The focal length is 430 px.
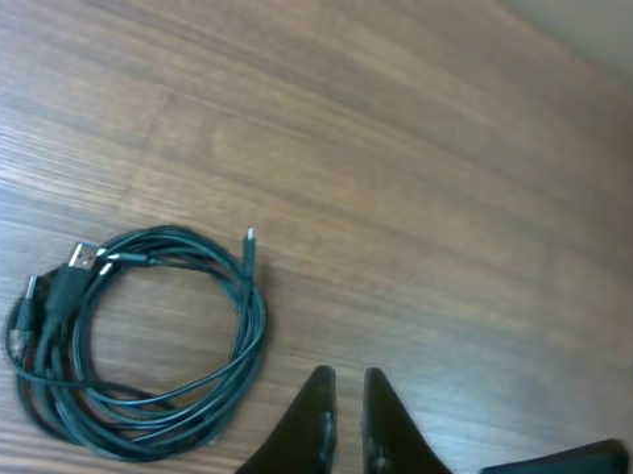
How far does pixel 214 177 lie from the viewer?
30.9cm

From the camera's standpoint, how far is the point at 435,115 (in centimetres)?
40.6

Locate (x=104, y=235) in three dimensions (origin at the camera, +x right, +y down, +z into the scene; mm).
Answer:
(-129, -1, 274)

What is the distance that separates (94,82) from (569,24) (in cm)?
53.7

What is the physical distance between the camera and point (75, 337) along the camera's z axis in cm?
24.7

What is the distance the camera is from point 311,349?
0.986 ft

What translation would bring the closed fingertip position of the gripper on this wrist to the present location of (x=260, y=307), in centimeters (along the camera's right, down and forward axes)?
(-4.3, 1.1, 18.4)

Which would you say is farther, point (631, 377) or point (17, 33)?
point (631, 377)

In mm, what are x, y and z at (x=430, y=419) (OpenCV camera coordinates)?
(87, 139, 319)

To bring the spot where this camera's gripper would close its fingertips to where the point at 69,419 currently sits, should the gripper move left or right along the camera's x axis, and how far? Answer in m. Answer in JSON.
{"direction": "left", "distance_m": 0.136}

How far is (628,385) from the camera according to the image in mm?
406

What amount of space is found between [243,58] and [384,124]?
13.0 cm

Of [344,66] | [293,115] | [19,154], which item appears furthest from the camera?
[344,66]

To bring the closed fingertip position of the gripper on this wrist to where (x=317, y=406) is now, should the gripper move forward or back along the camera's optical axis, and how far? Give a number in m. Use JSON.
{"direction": "back", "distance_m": 0.021}

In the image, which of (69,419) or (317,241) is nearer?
(69,419)

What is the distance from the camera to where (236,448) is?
0.879 ft

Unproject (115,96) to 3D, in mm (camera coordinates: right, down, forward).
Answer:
(-134, -94, 299)

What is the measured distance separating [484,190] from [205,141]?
10.22 inches

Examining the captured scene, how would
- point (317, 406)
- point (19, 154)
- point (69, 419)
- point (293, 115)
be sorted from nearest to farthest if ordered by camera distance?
point (317, 406) → point (69, 419) → point (19, 154) → point (293, 115)

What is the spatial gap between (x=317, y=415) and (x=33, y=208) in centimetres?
25.8

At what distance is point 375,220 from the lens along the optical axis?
1.142 feet

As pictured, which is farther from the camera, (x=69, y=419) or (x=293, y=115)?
(x=293, y=115)

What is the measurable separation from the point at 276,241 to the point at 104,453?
0.159 m

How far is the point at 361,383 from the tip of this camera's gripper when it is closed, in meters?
0.226

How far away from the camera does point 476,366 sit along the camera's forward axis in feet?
1.137

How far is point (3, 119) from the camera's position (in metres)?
0.272

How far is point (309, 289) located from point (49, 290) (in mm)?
155
